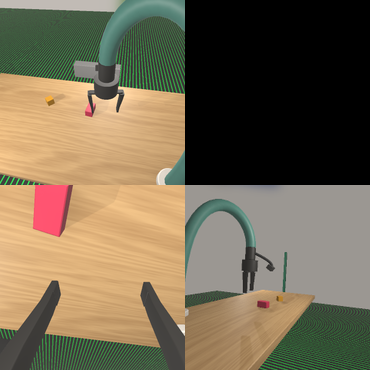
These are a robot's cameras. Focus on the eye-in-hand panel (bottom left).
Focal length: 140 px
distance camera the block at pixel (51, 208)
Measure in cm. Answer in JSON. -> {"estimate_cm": 16.1}
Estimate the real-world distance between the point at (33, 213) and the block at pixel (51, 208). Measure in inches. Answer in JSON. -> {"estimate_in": 2.0}
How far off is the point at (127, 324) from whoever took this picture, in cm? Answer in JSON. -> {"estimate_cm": 33.7}
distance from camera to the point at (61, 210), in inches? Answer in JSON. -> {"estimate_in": 6.3}
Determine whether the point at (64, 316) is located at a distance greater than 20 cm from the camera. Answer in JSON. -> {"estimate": true}
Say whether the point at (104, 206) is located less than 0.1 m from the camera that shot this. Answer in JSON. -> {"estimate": false}
